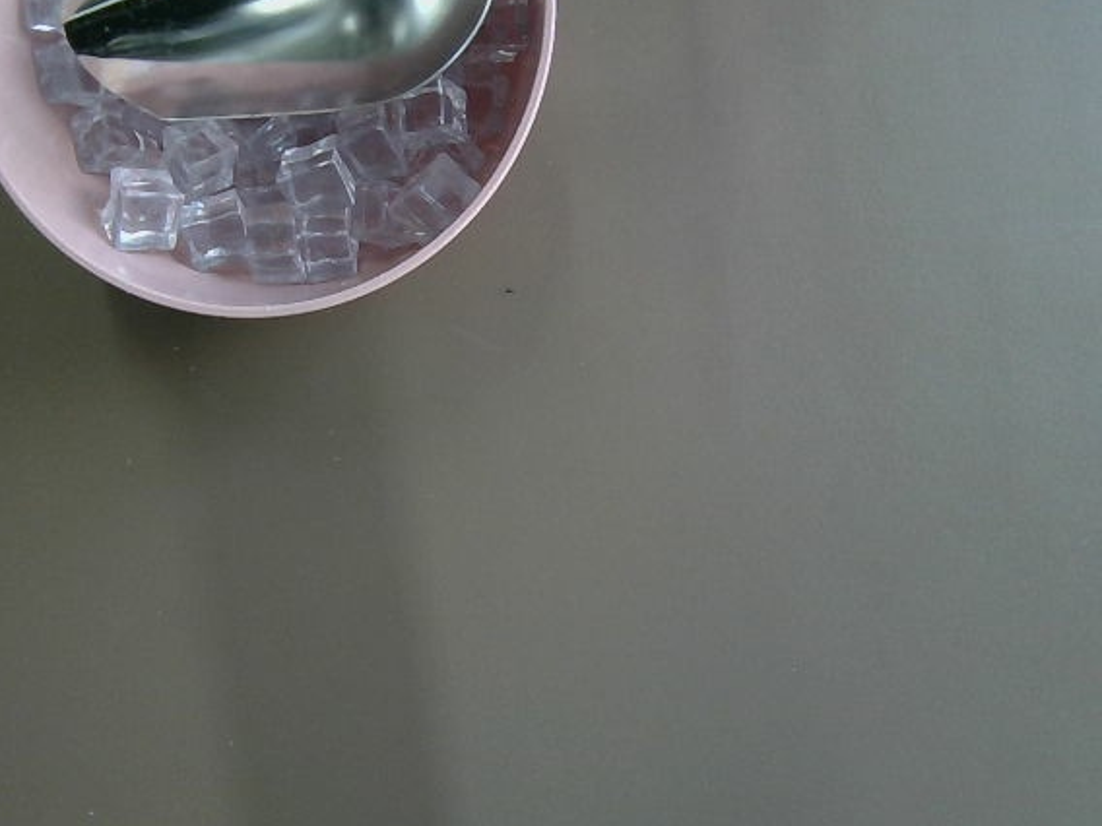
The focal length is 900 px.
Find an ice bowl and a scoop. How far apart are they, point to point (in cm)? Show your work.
Ice bowl: at (22, 134), depth ≈ 31.4 cm
Scoop: at (220, 14), depth ≈ 29.1 cm
Offset across the image ≈ 8.3 cm
Depth offset = 31.4 − 29.1 = 2.3 cm
Total distance = √(offset across the image² + depth offset²) = √(8.3² + 2.3²) = 8.6 cm
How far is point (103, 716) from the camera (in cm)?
39.8
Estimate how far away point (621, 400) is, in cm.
38.5
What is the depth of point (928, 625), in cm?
38.0
